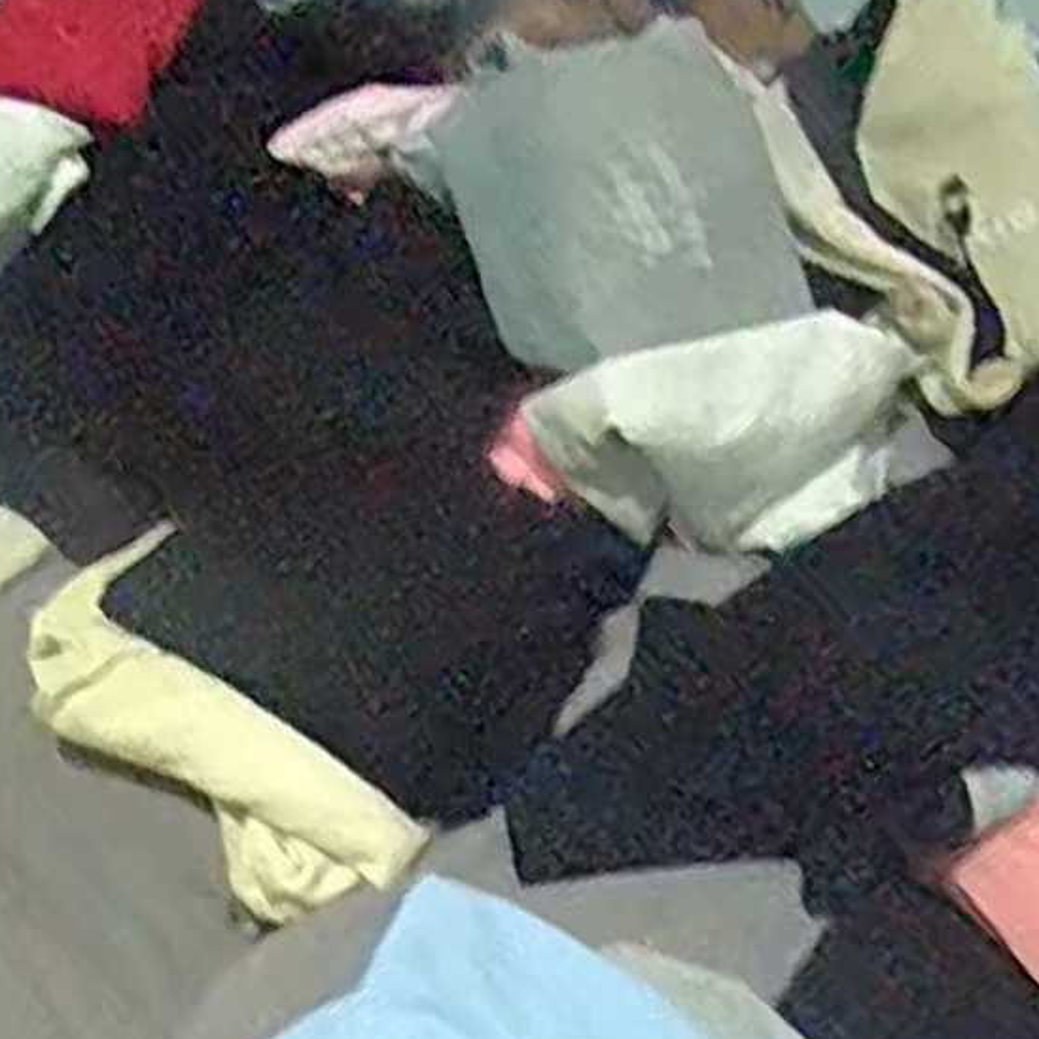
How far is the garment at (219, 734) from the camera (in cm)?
67.3
